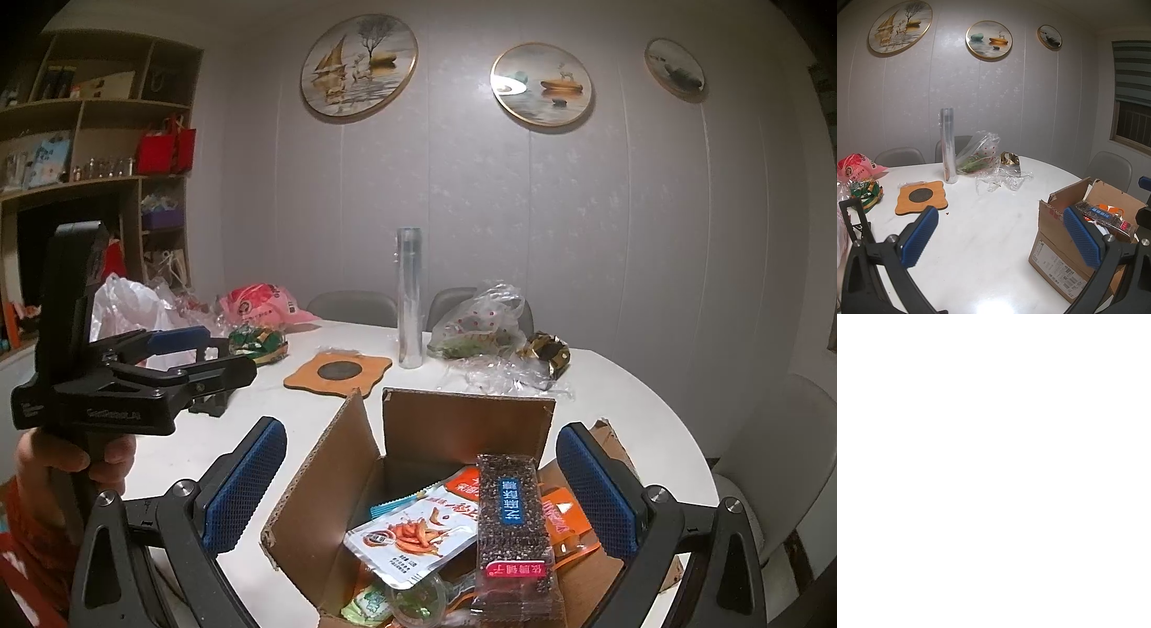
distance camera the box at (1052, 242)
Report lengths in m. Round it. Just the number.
0.19
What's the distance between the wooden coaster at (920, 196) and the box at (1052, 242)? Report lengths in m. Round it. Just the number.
0.45
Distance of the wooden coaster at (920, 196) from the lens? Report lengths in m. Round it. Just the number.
0.47
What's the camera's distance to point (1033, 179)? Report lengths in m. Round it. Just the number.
0.64
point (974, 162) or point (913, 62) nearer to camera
point (974, 162)
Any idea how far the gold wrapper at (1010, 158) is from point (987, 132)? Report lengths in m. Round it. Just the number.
0.16
